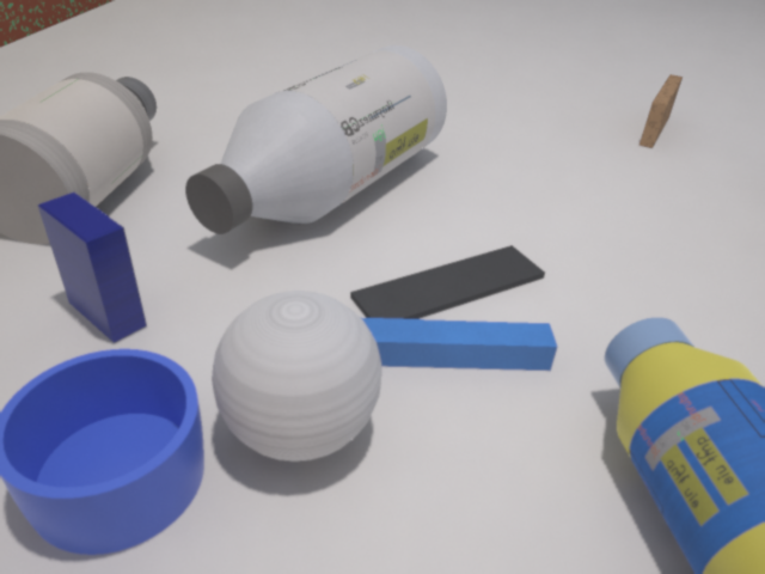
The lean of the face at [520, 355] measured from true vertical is 0°.
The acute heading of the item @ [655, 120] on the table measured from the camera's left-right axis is 60°.
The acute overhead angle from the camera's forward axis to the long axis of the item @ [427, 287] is 59°.
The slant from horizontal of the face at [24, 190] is 90°.
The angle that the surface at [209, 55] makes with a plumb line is 90°.
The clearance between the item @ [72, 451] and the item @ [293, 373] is 0.5 cm.
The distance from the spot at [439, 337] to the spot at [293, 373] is 8.4 cm.
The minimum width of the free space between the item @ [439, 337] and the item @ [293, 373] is 0.9 cm.
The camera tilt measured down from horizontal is 37°.
